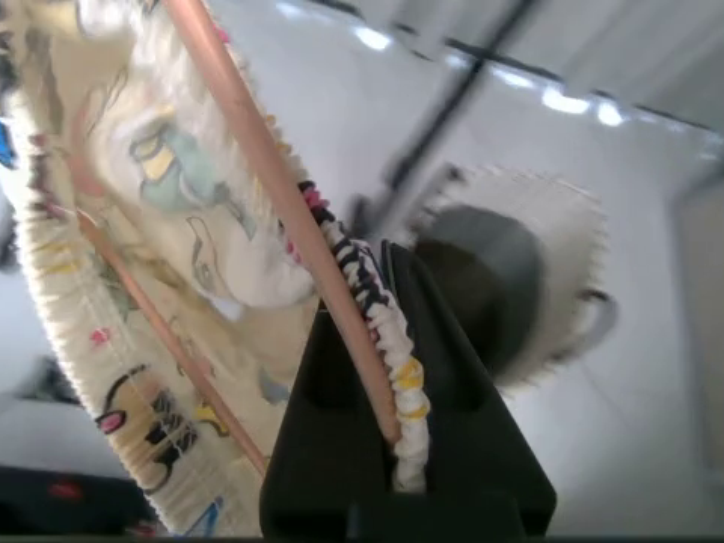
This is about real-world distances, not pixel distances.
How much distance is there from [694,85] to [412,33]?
0.86 meters

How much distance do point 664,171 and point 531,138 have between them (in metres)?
0.48

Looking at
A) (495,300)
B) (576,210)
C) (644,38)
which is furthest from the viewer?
(644,38)

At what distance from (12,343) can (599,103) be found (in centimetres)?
172.9

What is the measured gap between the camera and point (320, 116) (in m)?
1.30

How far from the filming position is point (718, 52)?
1.36 m

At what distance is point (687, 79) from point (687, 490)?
1149mm

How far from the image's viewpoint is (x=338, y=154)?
128.7 centimetres

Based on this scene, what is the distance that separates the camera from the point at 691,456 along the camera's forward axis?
133.3 cm

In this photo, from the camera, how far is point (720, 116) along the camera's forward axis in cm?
160.8

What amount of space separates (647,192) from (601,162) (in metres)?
0.18

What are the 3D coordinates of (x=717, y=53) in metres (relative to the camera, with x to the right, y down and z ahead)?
(0.957, -0.589, 1.362)

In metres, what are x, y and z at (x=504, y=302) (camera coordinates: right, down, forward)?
(0.310, 0.067, 1.093)

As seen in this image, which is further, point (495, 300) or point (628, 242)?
point (628, 242)

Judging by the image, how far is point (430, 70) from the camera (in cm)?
144.1

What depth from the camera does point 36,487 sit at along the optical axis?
2.973 ft

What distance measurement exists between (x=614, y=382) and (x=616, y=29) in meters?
0.93

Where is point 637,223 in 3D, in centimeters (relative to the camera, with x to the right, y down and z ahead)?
(82.3, -14.3, 150.9)

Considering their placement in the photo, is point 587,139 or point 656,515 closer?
point 656,515

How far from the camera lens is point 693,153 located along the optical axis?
1.65 m

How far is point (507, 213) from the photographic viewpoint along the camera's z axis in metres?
1.00

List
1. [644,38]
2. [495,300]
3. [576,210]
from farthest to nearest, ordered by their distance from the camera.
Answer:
[644,38], [495,300], [576,210]

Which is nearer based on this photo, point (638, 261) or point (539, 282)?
point (539, 282)
